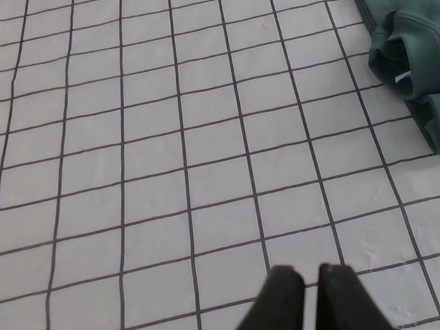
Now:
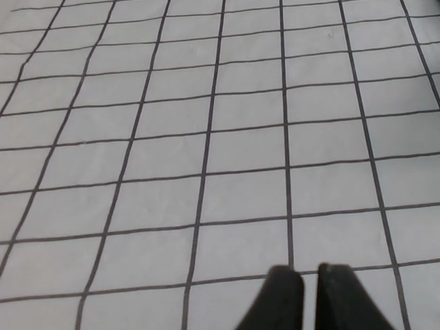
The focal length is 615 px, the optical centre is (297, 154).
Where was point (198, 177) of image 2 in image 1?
[182, 170]
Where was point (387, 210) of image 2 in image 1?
[323, 180]
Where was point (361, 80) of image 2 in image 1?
[294, 68]
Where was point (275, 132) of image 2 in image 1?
[234, 124]
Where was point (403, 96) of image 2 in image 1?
[327, 80]
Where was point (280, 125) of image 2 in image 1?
[236, 117]
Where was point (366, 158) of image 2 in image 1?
[305, 139]
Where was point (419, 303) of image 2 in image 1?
[349, 248]
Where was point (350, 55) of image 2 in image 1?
[283, 44]
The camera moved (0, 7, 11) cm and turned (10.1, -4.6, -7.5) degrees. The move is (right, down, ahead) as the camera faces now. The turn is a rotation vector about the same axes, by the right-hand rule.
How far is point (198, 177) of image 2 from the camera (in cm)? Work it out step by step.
Same point in image 1: (182, 170)
Lens distortion: small
With the camera's turn undone = (182, 170) rotated by (-10.1, 4.6, 7.5) degrees = (223, 267)
Parallax in y = 267 - 177 = 90 px
Pixels from centre = 267 - 154 = 113 px
Depth = (focal length · move down - pixels from centre · move ahead) / parallax = (615 · 7 - 113 · 11) / 90 = (4305 - 1243) / 90 = 3062 / 90 = 34.0 cm
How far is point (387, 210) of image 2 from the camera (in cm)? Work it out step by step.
Same point in image 1: (323, 180)
Lens distortion: small
With the camera's turn undone = (323, 180) rotated by (-10.1, 4.6, 7.5) degrees = (363, 297)
Parallax in y = 297 - 210 = 87 px
Pixels from centre = 297 - 154 = 143 px
Depth = (focal length · move down - pixels from centre · move ahead) / parallax = (615 · 7 - 143 · 11) / 87 = (4305 - 1573) / 87 = 2732 / 87 = 31.4 cm
